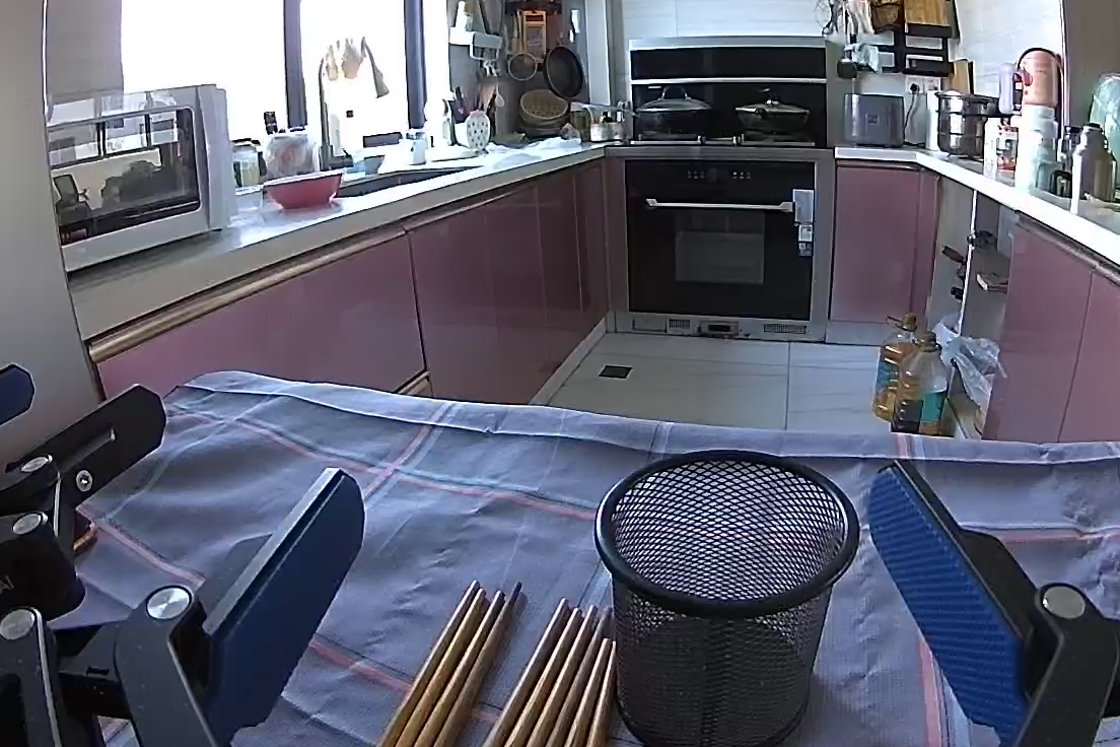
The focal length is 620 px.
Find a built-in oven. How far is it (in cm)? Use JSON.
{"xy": [723, 242], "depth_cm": 245.2}
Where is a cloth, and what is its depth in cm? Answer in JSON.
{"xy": [453, 461], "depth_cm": 40.3}
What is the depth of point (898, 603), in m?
0.255
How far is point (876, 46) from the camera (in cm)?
248.9
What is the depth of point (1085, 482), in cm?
30.7
